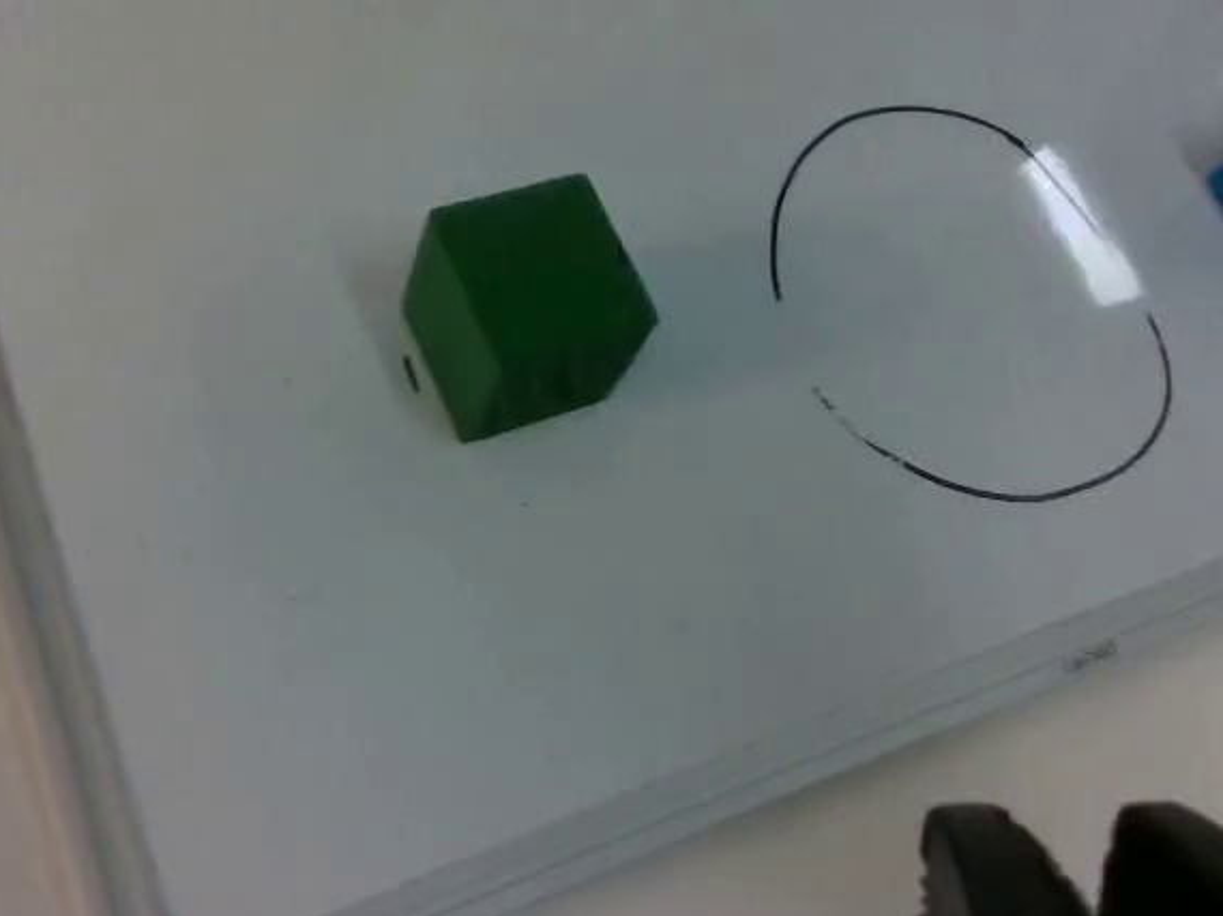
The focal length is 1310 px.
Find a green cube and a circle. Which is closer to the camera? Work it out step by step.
Green cube: pixel (531, 307), depth ≈ 34.7 cm
Circle: pixel (970, 301), depth ≈ 45.5 cm
Comparison: 34.7 < 45.5
Answer: green cube
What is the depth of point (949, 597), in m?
0.408
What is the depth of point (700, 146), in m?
0.452
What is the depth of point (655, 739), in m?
0.367
